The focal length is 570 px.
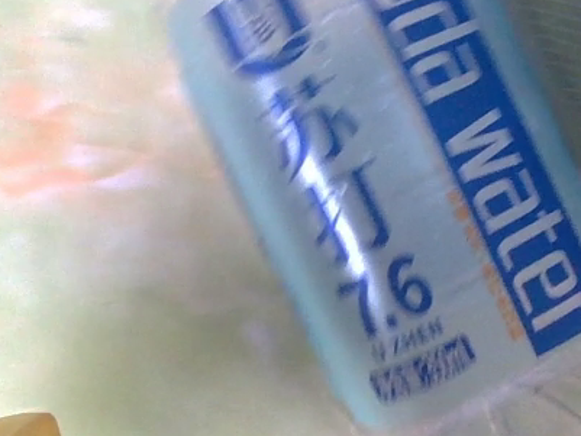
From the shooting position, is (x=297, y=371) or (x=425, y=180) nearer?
(x=425, y=180)

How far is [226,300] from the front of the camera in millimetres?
136

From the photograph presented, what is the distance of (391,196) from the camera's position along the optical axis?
0.286ft

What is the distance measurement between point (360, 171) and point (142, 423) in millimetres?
83

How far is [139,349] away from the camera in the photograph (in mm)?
133

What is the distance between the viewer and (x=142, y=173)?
13.6 centimetres

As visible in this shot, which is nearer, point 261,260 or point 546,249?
point 546,249

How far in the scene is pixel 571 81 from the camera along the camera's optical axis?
5.09 inches

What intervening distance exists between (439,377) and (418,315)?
10mm

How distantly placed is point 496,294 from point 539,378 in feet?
0.053

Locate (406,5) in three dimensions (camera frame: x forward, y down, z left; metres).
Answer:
(0.090, -0.035, -0.019)

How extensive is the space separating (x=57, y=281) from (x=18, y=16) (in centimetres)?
6.2

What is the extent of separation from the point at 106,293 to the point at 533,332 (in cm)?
9.3

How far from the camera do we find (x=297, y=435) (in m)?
0.136

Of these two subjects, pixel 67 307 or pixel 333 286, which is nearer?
pixel 333 286

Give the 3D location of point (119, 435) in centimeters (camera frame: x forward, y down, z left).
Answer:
(13.2, 5.0, 3.9)

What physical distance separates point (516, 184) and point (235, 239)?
71 mm

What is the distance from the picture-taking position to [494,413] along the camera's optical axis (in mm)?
89

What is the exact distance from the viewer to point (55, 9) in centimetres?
13.6

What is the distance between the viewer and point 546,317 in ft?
0.285

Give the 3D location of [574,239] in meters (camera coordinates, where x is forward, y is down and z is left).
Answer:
(0.087, 0.003, -0.045)
